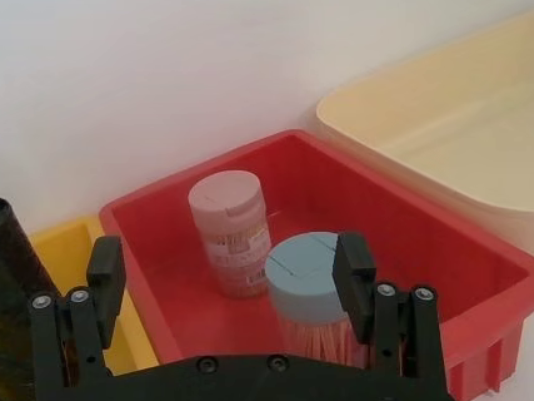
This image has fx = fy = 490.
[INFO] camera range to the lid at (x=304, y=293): 0.24 m.
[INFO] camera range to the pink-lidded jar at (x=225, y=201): 0.33 m.
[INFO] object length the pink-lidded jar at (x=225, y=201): 0.09 m.
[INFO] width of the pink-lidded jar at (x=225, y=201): 0.05 m.
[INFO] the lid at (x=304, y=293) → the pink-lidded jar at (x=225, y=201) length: 0.11 m.
